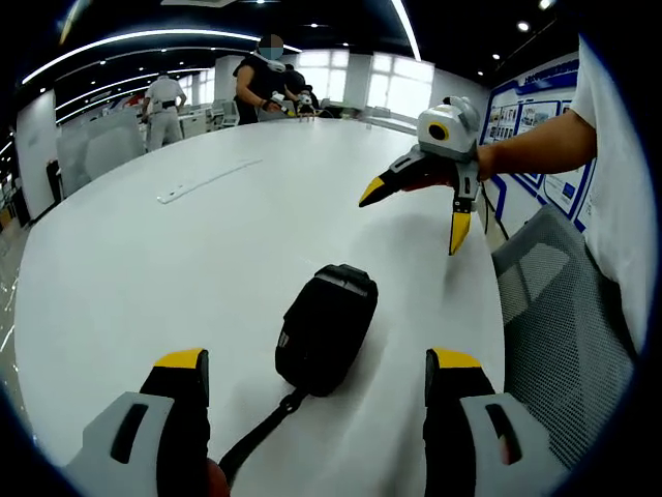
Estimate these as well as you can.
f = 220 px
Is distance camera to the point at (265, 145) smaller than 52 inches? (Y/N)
Y
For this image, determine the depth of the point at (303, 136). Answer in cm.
Approximately 87 centimetres
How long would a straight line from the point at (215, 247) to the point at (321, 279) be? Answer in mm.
Approximately 196 millimetres
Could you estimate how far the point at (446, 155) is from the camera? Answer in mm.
Approximately 234 millimetres
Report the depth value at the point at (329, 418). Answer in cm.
Approximately 13 centimetres
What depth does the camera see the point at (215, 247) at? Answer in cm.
Approximately 26 centimetres
